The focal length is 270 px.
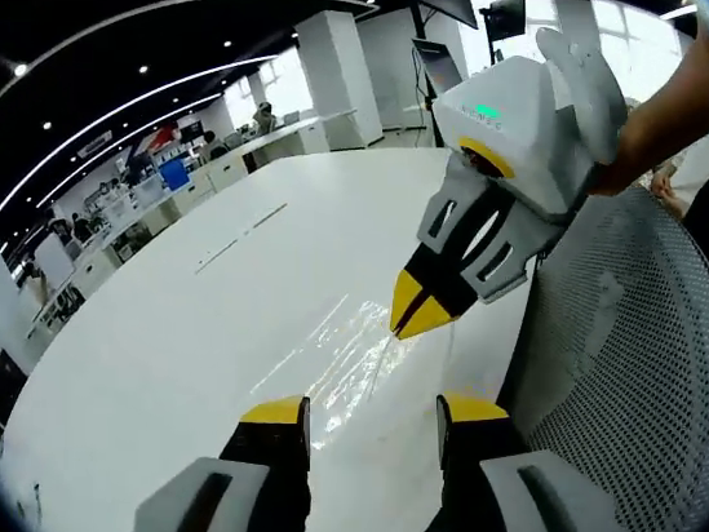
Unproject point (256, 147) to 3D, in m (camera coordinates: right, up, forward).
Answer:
(-1.049, 1.246, 2.576)

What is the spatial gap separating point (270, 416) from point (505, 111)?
141 millimetres

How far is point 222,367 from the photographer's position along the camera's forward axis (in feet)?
0.965

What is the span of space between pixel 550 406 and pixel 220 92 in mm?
8194

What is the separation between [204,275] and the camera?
0.496 meters

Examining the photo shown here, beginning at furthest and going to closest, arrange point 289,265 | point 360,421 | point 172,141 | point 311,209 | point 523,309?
1. point 172,141
2. point 311,209
3. point 289,265
4. point 523,309
5. point 360,421

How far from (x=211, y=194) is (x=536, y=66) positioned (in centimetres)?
265.2

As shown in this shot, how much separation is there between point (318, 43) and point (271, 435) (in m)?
5.046

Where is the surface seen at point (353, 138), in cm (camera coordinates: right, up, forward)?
(-4.1, 211.8, 422.1)

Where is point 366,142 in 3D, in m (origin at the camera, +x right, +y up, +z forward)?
(0.177, 2.085, 4.301)

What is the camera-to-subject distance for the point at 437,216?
0.168 metres

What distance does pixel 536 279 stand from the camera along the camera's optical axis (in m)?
0.283

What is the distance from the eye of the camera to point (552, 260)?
25.8 cm

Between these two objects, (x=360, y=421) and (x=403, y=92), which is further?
(x=403, y=92)

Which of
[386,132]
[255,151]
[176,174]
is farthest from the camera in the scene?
[386,132]

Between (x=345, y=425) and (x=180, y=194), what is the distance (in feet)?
8.143

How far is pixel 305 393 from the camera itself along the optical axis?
24.5cm

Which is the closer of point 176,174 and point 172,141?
point 176,174

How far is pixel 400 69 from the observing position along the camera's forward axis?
13.396 ft

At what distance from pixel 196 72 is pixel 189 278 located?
566.6 cm

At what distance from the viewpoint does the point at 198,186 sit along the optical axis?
2.115 m

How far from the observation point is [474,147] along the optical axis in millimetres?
94

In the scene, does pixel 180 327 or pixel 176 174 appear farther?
pixel 176 174
